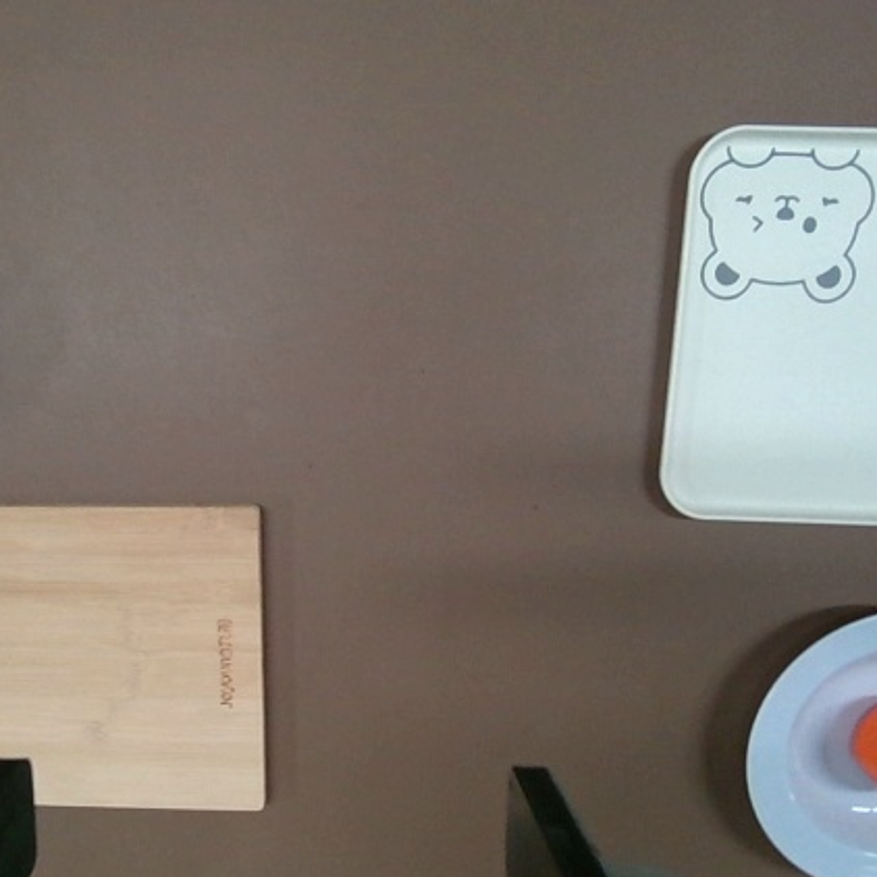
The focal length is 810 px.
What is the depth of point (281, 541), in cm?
60.2
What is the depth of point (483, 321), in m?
0.570
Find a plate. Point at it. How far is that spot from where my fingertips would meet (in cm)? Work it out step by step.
Where the fingertips would meet: pixel (271, 812), depth ≈ 16.4 cm
Plate: pixel (826, 341), depth ≈ 56.0 cm
Ahead = object depth - fingertip depth = 56.0 - 16.4 = 39.6 cm
Right of the fingertips ≈ 36.4 cm
Down from the fingertips ≈ -17.9 cm
Total distance = √(ahead² + right² + down²) = √(39.6² + 36.4² + (-17.9)²) = 56.7 cm
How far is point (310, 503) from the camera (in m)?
0.597
